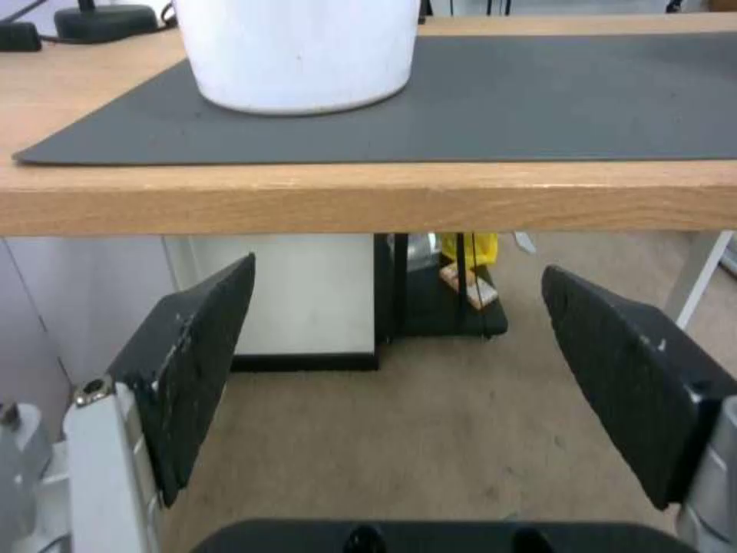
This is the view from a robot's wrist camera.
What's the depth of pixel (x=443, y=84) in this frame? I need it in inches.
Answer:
Approx. 14.4 inches.
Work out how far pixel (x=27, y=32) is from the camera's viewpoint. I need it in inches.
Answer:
Approx. 19.6 inches.
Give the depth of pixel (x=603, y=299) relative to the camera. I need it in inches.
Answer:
Approx. 3.9 inches.
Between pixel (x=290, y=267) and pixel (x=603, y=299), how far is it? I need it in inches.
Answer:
Approx. 39.5 inches.
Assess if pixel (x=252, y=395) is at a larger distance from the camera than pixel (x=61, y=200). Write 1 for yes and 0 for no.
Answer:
1
